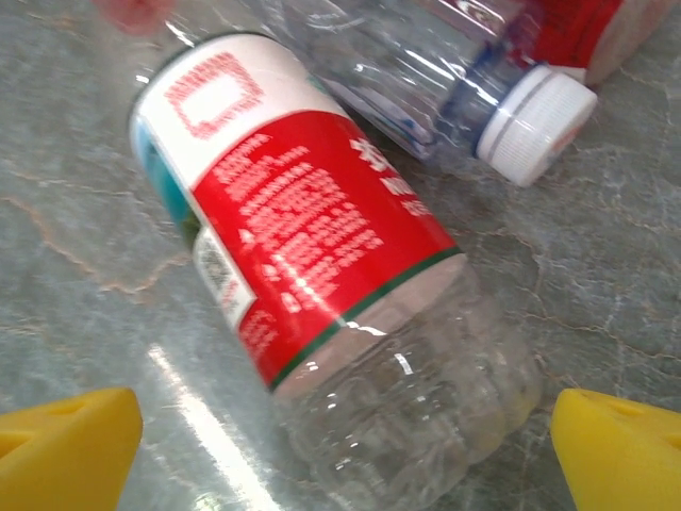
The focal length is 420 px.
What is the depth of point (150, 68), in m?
0.119
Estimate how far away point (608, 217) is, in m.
0.140
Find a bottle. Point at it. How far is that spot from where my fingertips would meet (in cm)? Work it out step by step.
Where the fingertips would meet: pixel (346, 408), depth: about 9.3 cm
Bottle: pixel (398, 375), depth: about 9.1 cm
Forward = object depth - fingertip depth = 9.1 - 9.3 = -0.2 cm
Right of the fingertips: about 1.1 cm
Down from the fingertips: about -0.8 cm
Distance = sqrt(forward^2 + right^2 + down^2) = sqrt((-0.2)^2 + 1.1^2 + (-0.8)^2) = 1.4 cm
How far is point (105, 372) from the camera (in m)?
0.163
